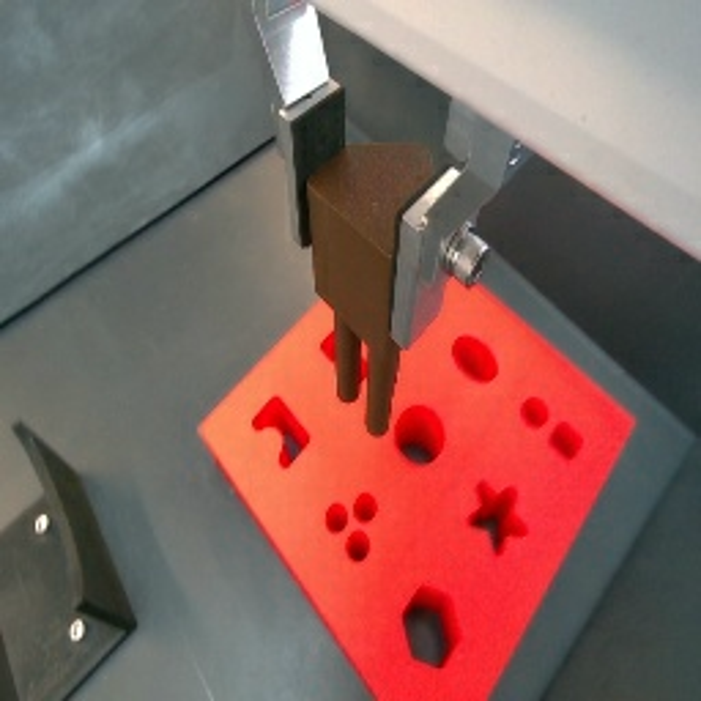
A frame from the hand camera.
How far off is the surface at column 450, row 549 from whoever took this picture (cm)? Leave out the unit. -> 27.7
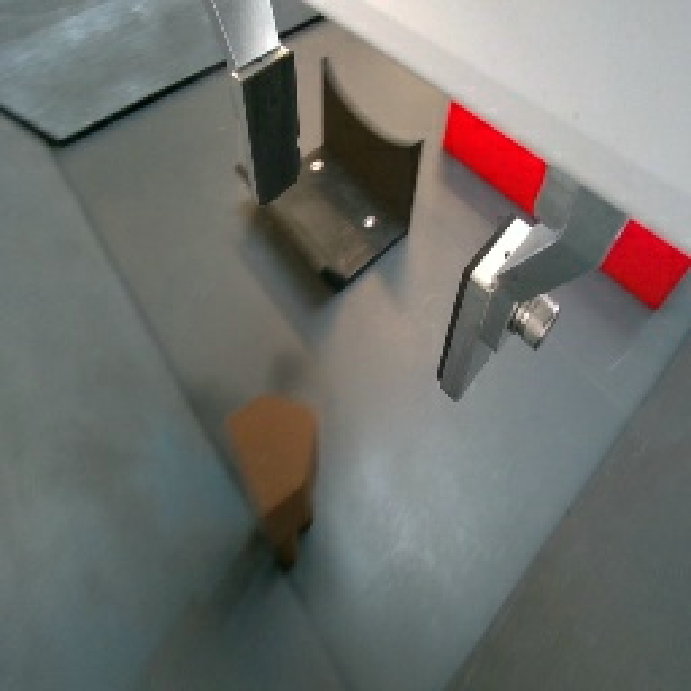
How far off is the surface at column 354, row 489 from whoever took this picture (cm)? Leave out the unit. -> 28.4
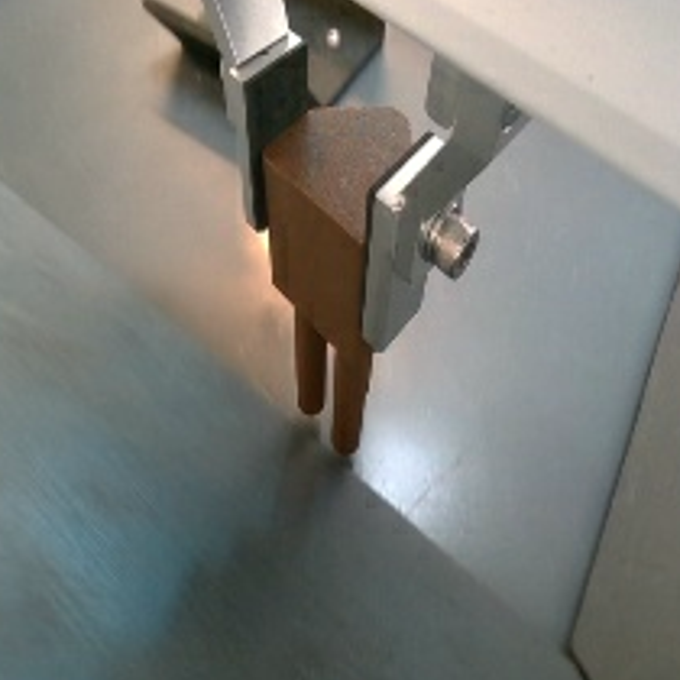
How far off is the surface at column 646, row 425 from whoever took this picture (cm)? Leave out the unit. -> 21.8
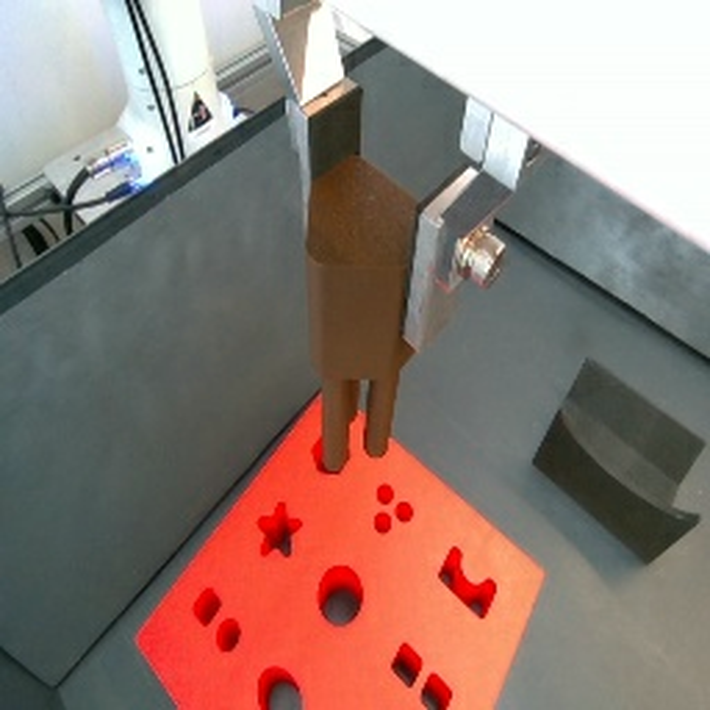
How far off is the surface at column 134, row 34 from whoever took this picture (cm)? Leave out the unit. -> 48.6
